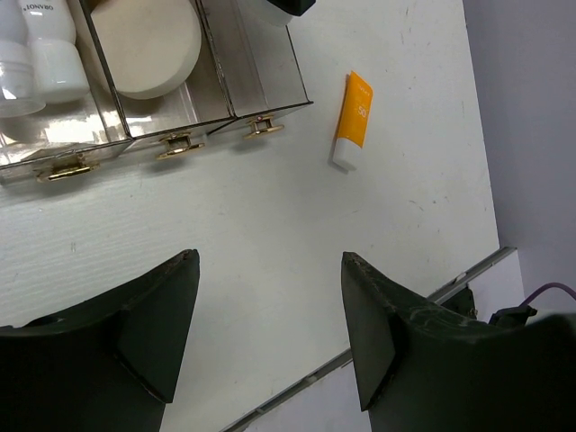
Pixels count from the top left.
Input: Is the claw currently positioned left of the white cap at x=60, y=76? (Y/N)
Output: N
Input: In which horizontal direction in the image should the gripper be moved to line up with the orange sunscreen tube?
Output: right
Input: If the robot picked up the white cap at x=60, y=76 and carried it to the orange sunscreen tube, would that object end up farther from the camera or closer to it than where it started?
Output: farther
